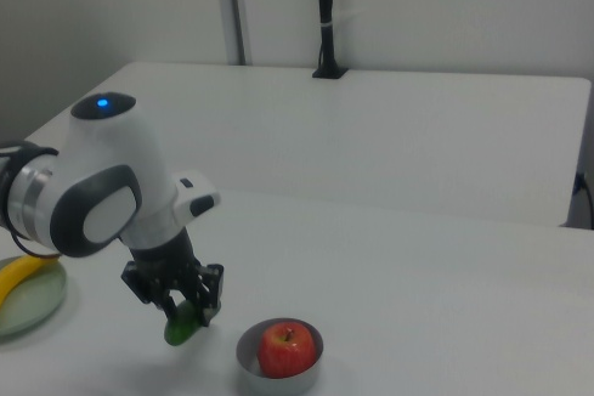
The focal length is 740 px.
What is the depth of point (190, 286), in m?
0.94
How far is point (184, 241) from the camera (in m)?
0.90
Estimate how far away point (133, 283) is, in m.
0.97
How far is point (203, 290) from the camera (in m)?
0.97
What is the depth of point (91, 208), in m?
0.74
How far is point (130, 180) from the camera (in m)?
0.78
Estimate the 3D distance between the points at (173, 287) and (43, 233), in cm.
24.6
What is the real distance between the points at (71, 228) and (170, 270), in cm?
18.7
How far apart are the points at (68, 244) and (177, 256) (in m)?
0.18
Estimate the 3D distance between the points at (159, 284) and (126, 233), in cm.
11.6
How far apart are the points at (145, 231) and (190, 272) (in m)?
0.10
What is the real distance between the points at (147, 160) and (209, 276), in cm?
19.7
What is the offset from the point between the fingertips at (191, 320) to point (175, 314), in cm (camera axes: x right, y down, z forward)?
-2.2, -0.8, 0.5
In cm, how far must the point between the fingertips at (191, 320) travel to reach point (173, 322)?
2.5
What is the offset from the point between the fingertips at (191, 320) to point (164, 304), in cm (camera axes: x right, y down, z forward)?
-3.5, -2.4, -2.5
